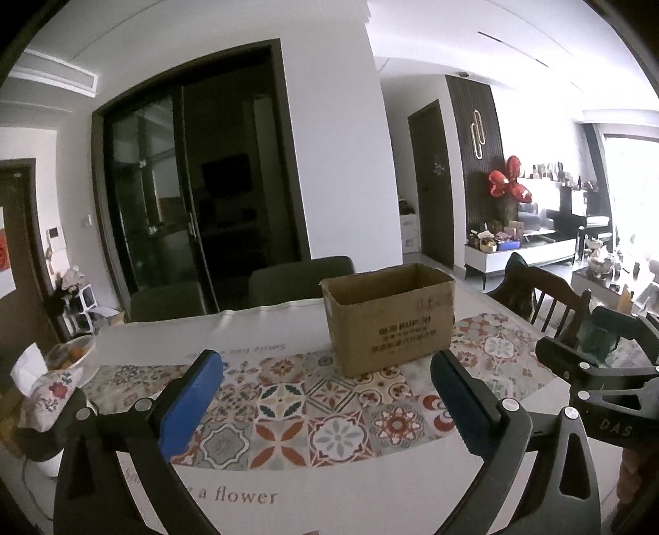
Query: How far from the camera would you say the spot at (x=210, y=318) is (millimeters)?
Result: The depth is 777 millimeters.
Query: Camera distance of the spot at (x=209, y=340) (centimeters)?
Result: 64.7 centimeters.
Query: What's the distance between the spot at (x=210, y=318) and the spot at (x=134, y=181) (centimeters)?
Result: Just about 145.0 centimeters.
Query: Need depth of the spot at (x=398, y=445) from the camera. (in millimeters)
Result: Looks like 292 millimeters.
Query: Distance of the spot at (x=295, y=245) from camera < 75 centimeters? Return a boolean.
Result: False
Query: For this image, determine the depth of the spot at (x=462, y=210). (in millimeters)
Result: Estimated at 2429 millimeters.
